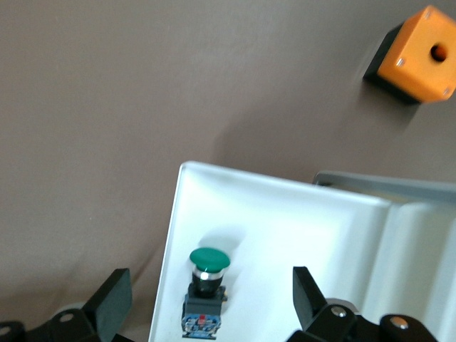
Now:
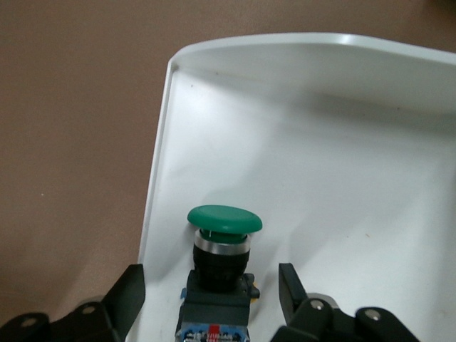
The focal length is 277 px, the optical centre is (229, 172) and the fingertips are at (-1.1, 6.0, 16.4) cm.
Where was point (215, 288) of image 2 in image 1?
[203, 295]
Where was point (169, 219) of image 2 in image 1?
[178, 254]
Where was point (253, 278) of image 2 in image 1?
[224, 289]
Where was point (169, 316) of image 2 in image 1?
[177, 309]
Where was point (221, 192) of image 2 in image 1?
[209, 239]
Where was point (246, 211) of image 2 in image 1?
[221, 254]
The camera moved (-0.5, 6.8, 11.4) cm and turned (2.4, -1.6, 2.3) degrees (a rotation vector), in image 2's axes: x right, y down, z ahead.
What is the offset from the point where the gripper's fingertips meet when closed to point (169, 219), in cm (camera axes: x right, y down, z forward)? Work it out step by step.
Same point in image 1: (178, 254)
Lens distortion: small
Corrected for the turn = (178, 254) rotated by (-2.4, 1.6, -2.3) degrees = (189, 268)
Parallax in y = 268 - 219 = 49 px
Pixels from centre = 268 - 172 = 96 px
Depth = (focal length * move down - pixels from centre * move ahead) / parallax = (277 * 6.8 - 96 * 11.4) / 49 = (1883.6 - 1094.4) / 49 = 789.2 / 49 = 16.1 cm
Right of the camera = (x - centre x) * depth / focal length = (169 - 229) * 16.1 / 277 = -3.5 cm
Down from the camera = (y - centre y) * depth / focal length = (219 - 172) * 16.1 / 277 = 2.7 cm
Offset = (right, down, depth) - fingertips = (-3.5, 2.7, 16.1) - (-1.1, 6.0, 16.4) = (-2.4, -3.3, -0.3) cm
Between the fingers? no
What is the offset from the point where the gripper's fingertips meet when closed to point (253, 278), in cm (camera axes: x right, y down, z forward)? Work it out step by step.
Same point in image 1: (224, 289)
Lens distortion: small
Corrected for the turn = (224, 289) rotated by (-2.4, 1.6, -2.3) degrees = (237, 303)
Parallax in y = 303 - 278 = 25 px
Pixels from centre = 303 - 172 = 131 px
Depth = (focal length * move down - pixels from centre * move ahead) / parallax = (277 * 6.8 - 131 * 11.4) / 25 = (1883.6 - 1493.4) / 25 = 390.2 / 25 = 15.6 cm
Right of the camera = (x - centre x) * depth / focal length = (253 - 229) * 15.6 / 277 = 1.4 cm
Down from the camera = (y - centre y) * depth / focal length = (278 - 172) * 15.6 / 277 = 6.0 cm
Offset = (right, down, depth) - fingertips = (1.4, 6.0, 15.6) - (-1.1, 6.0, 16.4) = (2.5, 0.0, -0.8) cm
Between the fingers? maybe
